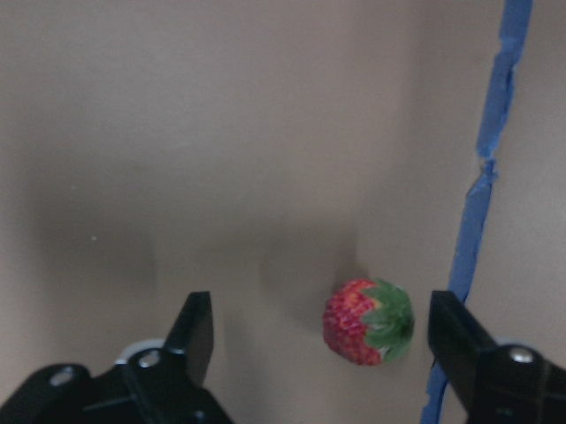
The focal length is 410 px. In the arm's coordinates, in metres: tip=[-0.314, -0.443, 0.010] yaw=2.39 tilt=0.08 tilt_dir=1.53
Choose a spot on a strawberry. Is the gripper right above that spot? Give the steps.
Strawberry: pixel (368, 320)
Spot straight below the gripper: (319, 310)
Offset right in the image ≈ 0.014 m
Offset up in the image ≈ 0.005 m, ignoring height (the point only appears below the landing spot because of the viewpoint)
Image right, in the arm's axes = (cos(yaw), sin(yaw)) = (cos(2.39), sin(2.39)) = (-0.731, 0.683)
Image up, in the arm's axes = (-sin(yaw), cos(yaw)) = (-0.683, -0.731)
Move = offset right × image right + offset up × image up = 0.014 × (-0.731, 0.683) + 0.005 × (-0.683, -0.731) = (-0.014, 0.006) m
Goal = tip + move = (-0.314, -0.443) + (-0.014, 0.006) = (-0.328, -0.437) m
Length of the move = √((-0.014)² + 0.006²) = 0.015 m
Lined up (within 0.02 m)? 0.015 < 0.02, so yes
